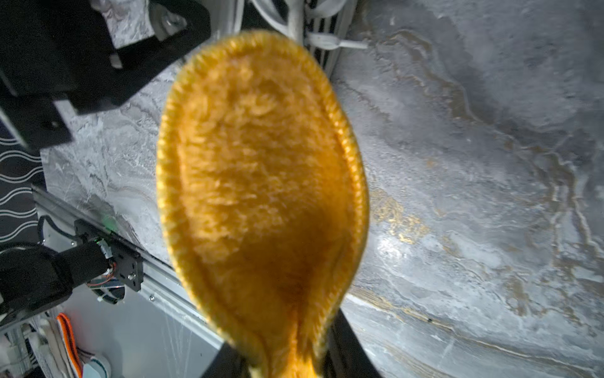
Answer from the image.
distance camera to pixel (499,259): 0.166 metres
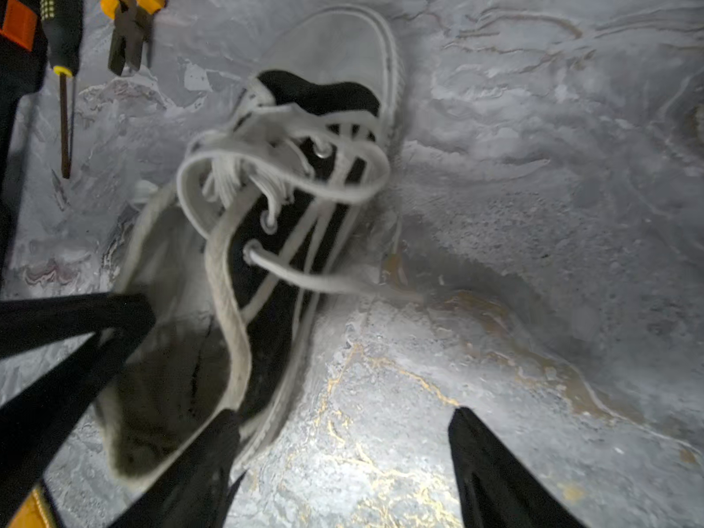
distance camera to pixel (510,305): 0.154 metres
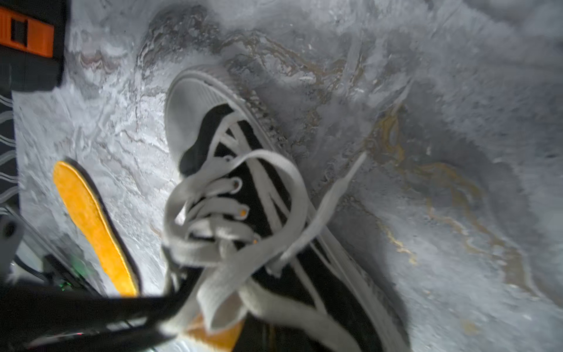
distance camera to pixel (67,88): 0.268 metres
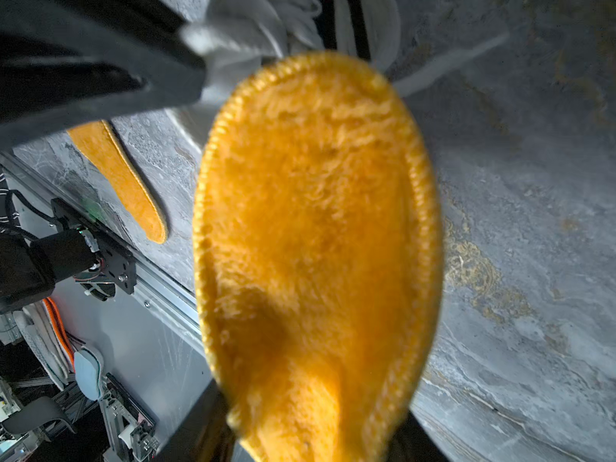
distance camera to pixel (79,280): 0.396 metres
